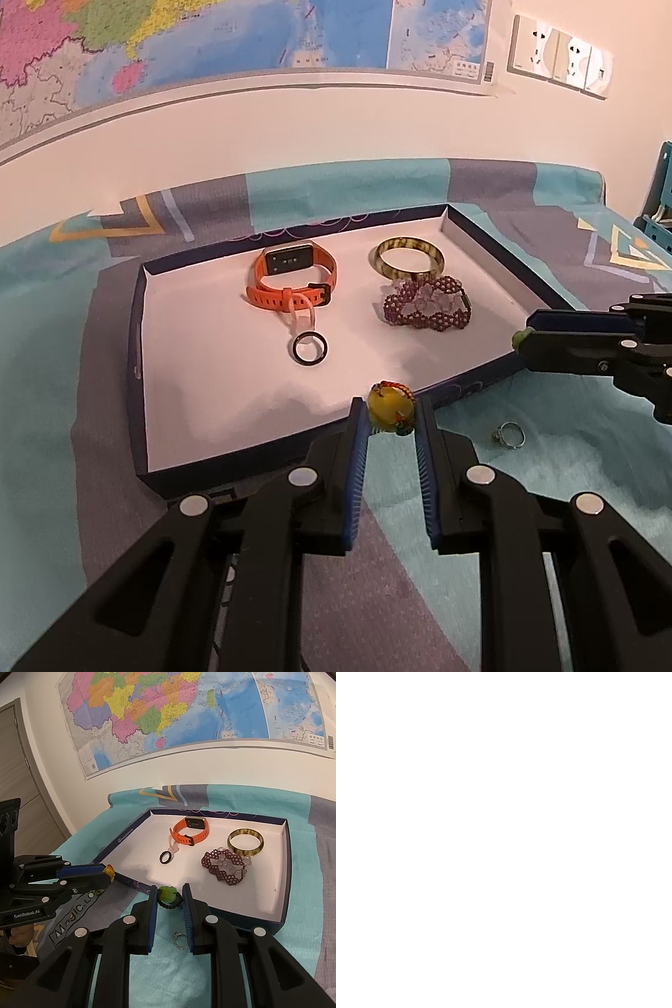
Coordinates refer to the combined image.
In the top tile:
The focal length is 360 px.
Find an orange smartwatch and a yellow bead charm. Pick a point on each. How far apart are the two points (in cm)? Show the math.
Orange smartwatch: at (292, 277), depth ≈ 28.8 cm
Yellow bead charm: at (390, 414), depth ≈ 12.4 cm
Gap across the image ≈ 10.4 cm
Depth gap = 28.8 - 12.4 = 16.4 cm
Distance = sqrt(gap across the image^2 + depth gap^2) = sqrt(10.4^2 + 16.4^2) = 19.4 cm
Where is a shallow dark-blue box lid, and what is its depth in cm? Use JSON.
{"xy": [136, 349], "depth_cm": 18.6}
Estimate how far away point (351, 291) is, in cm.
28.3
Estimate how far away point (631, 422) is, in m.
0.209
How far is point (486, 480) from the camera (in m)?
0.075
